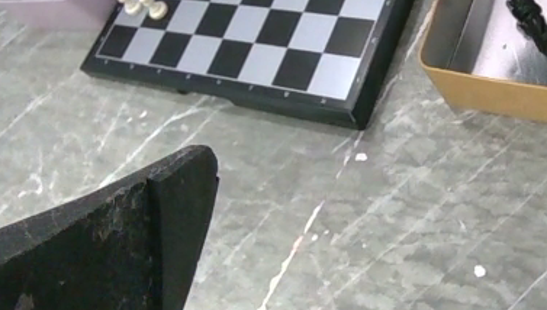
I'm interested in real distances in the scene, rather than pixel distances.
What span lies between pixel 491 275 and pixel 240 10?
28.8cm

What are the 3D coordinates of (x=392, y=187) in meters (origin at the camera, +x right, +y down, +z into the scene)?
(0.077, 0.021, 0.405)

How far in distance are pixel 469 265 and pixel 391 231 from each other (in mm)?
56

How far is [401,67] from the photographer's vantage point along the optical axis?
43.5 cm

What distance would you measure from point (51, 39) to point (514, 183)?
474 millimetres

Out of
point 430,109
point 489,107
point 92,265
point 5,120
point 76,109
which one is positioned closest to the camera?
point 92,265

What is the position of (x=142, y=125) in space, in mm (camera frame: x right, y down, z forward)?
(-101, -26, 544)

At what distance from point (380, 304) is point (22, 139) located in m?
0.377

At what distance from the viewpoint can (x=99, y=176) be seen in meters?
0.551

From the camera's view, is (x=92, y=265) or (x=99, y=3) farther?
(x=99, y=3)

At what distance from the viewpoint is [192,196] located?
0.145 metres

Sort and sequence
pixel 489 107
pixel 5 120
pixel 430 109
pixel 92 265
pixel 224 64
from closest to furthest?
pixel 92 265
pixel 489 107
pixel 430 109
pixel 224 64
pixel 5 120

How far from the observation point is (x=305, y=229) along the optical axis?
1.403ft

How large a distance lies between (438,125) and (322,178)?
87 millimetres

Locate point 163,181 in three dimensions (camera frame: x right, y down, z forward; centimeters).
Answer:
(-2.0, 0.5, 12.9)

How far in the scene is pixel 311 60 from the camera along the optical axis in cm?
45.8

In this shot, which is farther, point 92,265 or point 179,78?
point 179,78

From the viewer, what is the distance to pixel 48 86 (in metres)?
0.626

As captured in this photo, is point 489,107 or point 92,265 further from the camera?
point 489,107

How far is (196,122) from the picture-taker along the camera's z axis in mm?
515

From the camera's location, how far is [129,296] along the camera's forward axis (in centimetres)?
11.8

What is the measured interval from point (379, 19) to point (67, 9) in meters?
0.299

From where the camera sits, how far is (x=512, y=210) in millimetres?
357
